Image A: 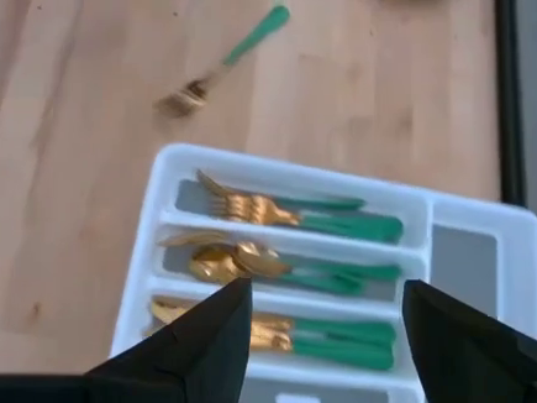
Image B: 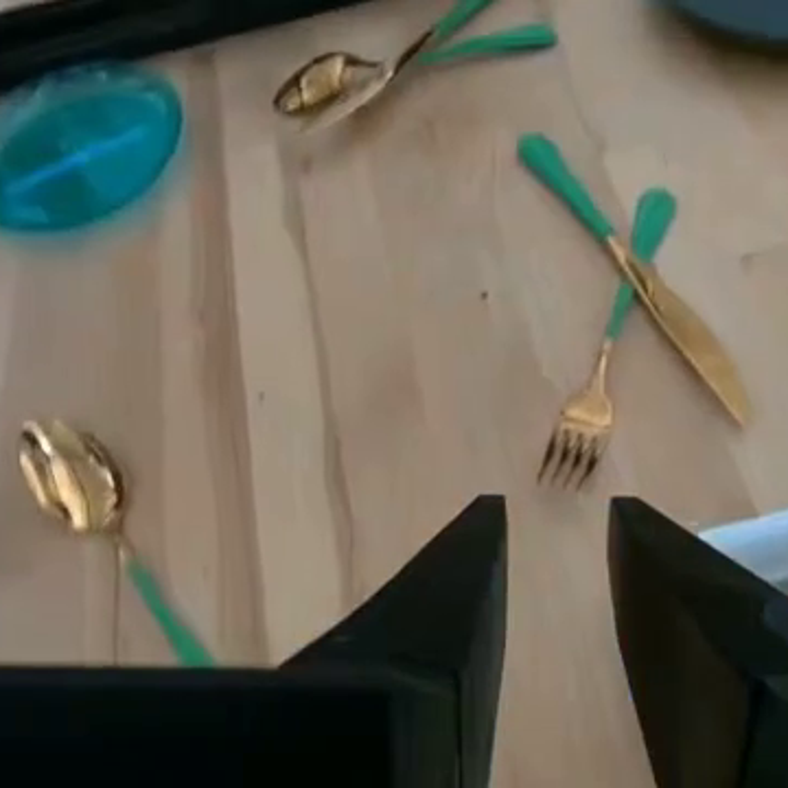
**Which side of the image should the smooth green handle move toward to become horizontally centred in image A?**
left

